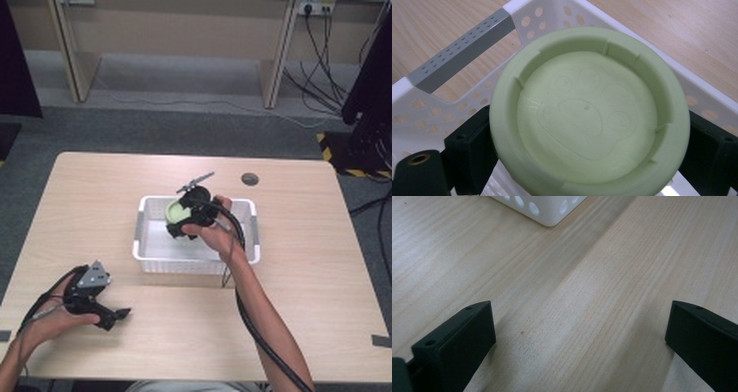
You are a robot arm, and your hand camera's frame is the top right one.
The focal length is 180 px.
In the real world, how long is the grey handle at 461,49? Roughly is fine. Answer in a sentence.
Measured along its longest side, the grey handle at 461,49 is about 3 inches.
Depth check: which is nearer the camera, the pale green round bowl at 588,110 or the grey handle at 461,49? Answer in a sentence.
In this photo, of the pale green round bowl at 588,110 and the grey handle at 461,49, the one closer to the camera is the pale green round bowl.
